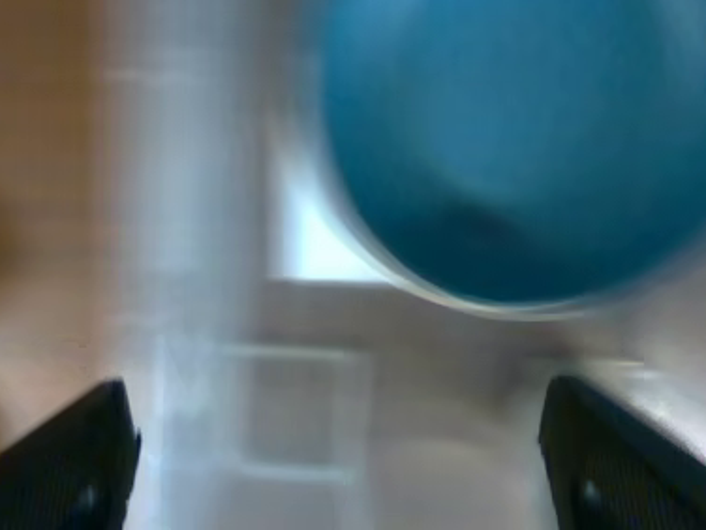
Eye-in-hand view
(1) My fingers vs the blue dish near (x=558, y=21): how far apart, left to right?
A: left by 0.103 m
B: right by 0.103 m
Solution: B: right by 0.103 m
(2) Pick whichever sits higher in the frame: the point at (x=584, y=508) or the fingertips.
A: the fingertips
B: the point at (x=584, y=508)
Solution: A: the fingertips
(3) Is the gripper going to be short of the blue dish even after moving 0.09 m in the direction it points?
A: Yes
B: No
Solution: A: Yes
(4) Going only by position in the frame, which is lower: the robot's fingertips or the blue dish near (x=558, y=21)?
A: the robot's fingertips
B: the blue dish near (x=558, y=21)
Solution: A: the robot's fingertips
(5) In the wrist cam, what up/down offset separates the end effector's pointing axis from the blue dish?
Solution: Up by 0.017 m.
